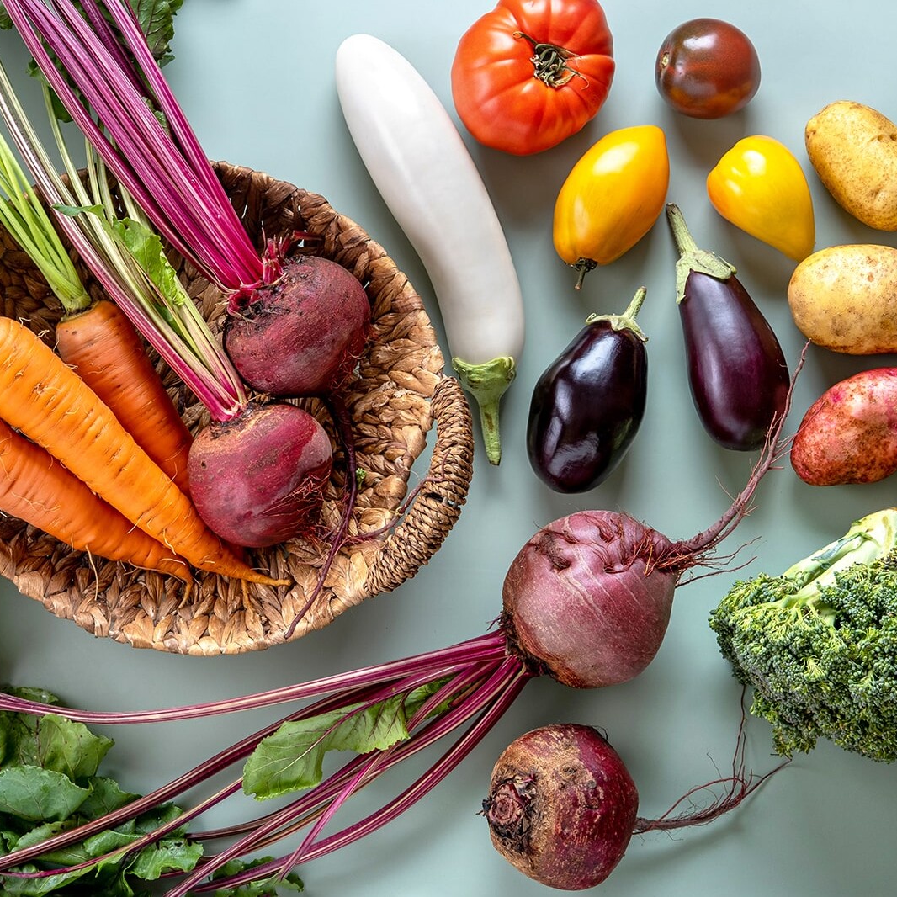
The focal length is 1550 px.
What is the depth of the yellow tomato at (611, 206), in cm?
74.4
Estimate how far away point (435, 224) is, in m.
0.751
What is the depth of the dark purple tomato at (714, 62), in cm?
74.2
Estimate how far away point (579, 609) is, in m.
0.705
